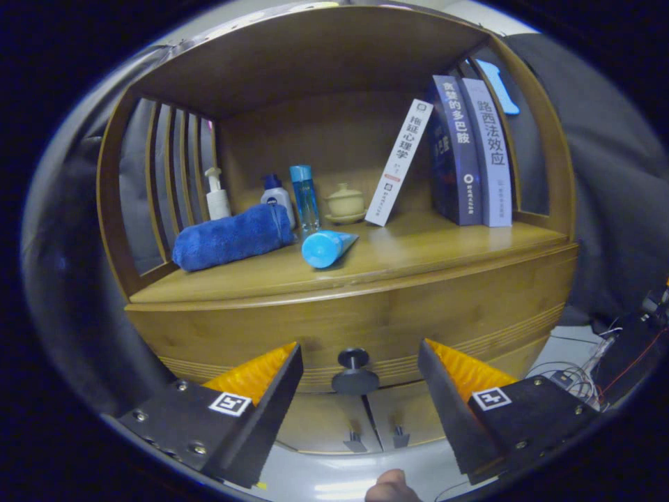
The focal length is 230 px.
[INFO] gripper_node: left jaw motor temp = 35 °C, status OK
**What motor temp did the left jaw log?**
The left jaw motor logged 35 °C.

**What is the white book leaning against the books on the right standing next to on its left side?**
It's next to the pale lidded cup.

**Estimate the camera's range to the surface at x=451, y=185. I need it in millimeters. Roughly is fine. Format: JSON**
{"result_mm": 288}

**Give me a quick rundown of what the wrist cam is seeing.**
A wooden cabinet with an open shelf holds books, some bottles, a lidded cup, a blue tube and a rolled blue towel. Below the shelf are a drawer and doors with dark knobs. Two gripper jaws with orange pads and printed markers reach in from the bottom, and a fingertip shows at the lower edge.

